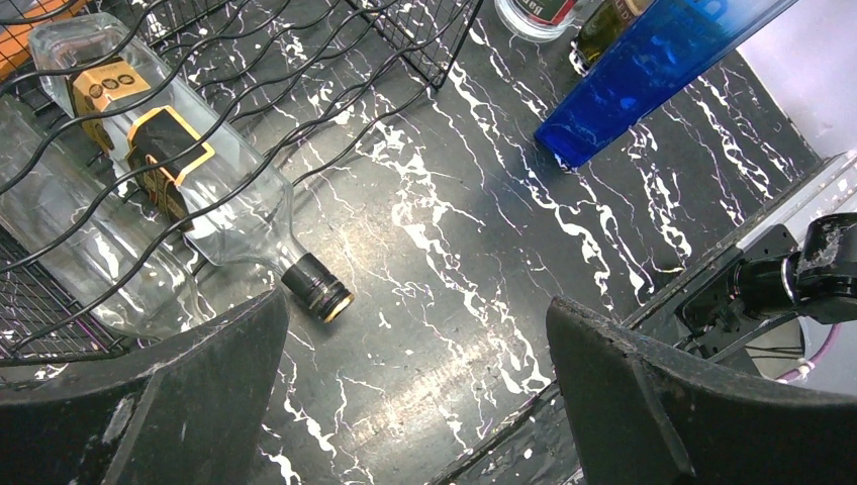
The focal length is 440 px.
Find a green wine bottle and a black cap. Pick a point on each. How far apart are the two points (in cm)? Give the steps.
Green wine bottle: at (611, 22), depth ≈ 45.6 cm
Black cap: at (316, 287), depth ≈ 30.8 cm
Offset in the image plane ≈ 38.1 cm
Depth offset = 45.6 - 30.8 = 14.8 cm
Distance = √(offset in the image plane² + depth offset²) = √(38.1² + 14.8²) = 40.9 cm
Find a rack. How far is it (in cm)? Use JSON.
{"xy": [191, 29], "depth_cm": 39.7}
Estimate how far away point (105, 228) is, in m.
0.289
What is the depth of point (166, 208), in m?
0.312
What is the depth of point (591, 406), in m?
0.108
